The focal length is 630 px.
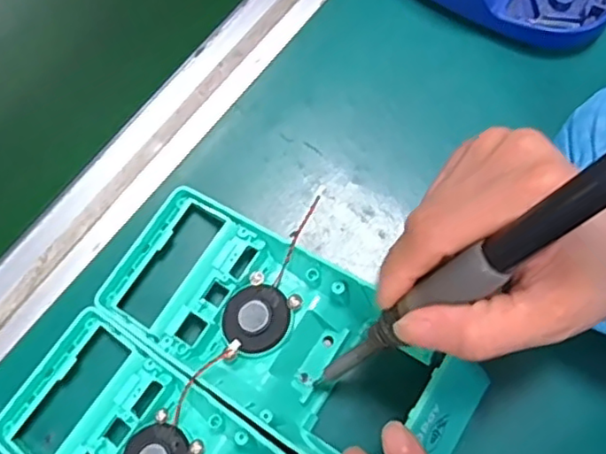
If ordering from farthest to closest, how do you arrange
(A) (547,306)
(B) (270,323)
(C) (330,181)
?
1. (C) (330,181)
2. (B) (270,323)
3. (A) (547,306)

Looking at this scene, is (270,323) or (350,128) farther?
(350,128)

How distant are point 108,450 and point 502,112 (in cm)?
28.2

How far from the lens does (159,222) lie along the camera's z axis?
34.4 cm

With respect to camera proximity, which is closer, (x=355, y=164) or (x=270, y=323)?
(x=270, y=323)

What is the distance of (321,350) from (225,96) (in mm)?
159

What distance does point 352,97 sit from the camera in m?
0.37

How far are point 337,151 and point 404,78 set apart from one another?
0.197 ft

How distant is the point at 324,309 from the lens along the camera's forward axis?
1.046 ft

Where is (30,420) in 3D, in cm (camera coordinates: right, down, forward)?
(-13.6, 9.7, 31.6)

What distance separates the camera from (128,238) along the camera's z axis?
0.34 meters

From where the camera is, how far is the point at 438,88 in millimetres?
367

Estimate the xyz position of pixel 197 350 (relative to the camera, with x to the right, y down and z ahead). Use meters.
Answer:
(-0.053, 0.061, 0.313)

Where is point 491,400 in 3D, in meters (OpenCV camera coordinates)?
(0.101, 0.093, 0.340)

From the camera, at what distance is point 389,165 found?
1.173ft

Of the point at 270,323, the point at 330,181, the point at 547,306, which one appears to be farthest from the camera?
the point at 330,181

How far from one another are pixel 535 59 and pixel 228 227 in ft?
0.69

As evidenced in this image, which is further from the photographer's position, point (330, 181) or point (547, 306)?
point (330, 181)

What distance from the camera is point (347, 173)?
13.99 inches

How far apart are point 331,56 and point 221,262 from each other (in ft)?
0.47

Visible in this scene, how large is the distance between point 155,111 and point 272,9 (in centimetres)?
9.5

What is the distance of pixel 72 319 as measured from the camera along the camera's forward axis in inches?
13.01

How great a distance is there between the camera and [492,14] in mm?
364
